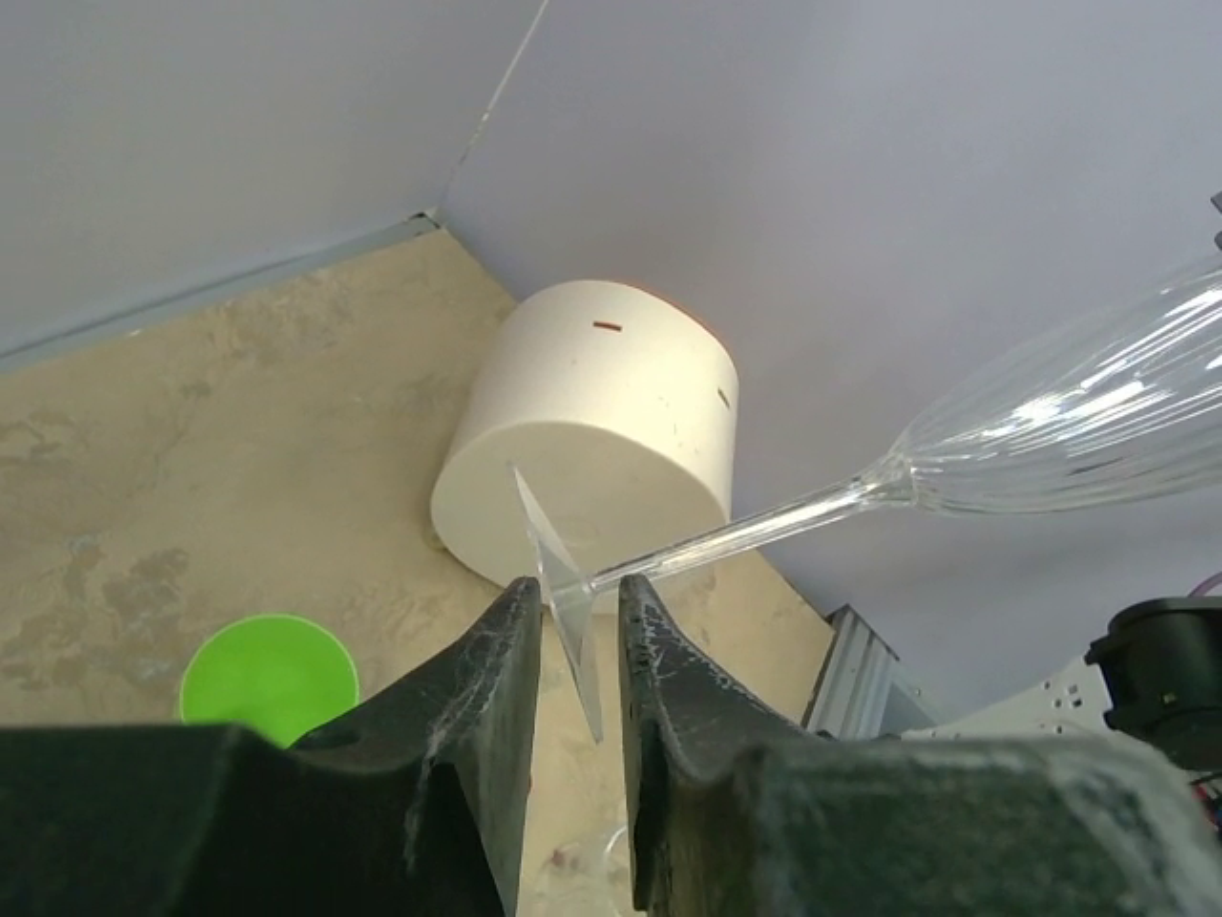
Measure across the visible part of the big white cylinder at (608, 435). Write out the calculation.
True size: about 21.1 cm
Edges: (460, 426), (732, 444)
Size in pixels = sqrt((732 - 460)^2 + (444 - 426)^2) = 273 px
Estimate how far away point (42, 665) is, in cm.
45.7
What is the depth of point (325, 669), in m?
0.407
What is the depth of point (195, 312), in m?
0.654
